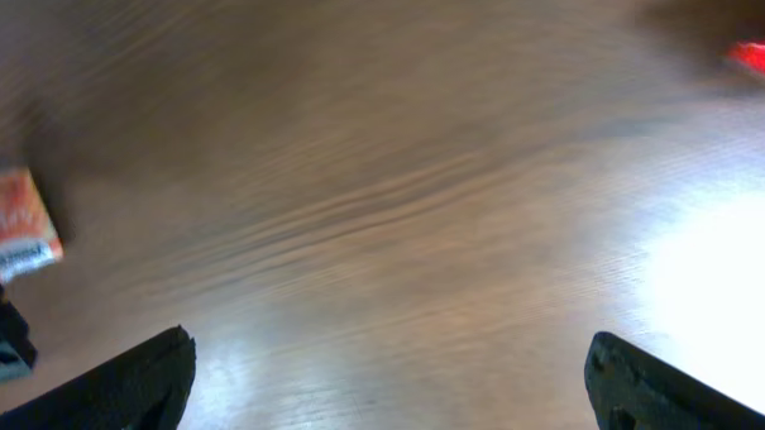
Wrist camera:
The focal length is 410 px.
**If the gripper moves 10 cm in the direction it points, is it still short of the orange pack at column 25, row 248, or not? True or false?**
true

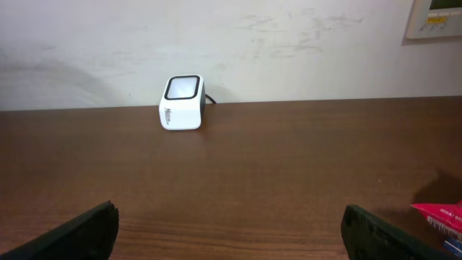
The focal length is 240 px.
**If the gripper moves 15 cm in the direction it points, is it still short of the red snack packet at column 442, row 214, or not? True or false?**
false

